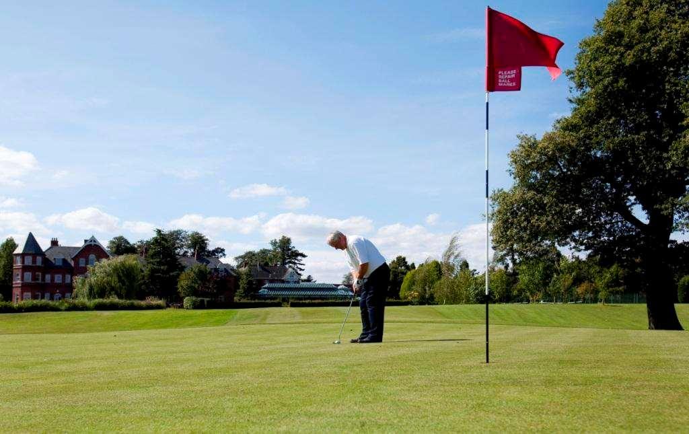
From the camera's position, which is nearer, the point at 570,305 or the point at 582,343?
the point at 582,343

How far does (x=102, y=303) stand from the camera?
62.9 m

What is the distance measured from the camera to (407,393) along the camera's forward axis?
6.21 metres

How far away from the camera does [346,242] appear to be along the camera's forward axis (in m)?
12.3

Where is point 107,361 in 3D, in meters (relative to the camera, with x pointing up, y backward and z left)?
(-2.31, -9.99, 3.78)

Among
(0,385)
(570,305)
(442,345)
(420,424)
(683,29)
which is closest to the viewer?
(420,424)

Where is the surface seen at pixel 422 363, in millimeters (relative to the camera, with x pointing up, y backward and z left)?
(-2000, -8523, -1069)

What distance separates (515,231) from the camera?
30594 millimetres

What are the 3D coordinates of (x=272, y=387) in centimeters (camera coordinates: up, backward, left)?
(-183, -670, 77)

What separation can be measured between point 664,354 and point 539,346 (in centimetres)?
203

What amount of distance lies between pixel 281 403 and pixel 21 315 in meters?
54.9

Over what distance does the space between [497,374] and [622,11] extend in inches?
1073

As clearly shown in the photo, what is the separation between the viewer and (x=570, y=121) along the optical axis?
1206 inches

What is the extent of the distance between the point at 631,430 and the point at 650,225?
1112 inches

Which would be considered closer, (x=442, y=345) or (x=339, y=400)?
(x=339, y=400)

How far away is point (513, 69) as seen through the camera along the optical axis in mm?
11289

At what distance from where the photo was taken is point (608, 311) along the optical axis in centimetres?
5581

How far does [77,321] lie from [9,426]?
4818 centimetres

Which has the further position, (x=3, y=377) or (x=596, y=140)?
(x=596, y=140)

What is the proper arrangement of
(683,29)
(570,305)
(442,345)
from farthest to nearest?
1. (570,305)
2. (683,29)
3. (442,345)

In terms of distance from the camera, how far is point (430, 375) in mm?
7418

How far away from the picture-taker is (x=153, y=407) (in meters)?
5.89

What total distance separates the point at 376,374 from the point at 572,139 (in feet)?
81.5
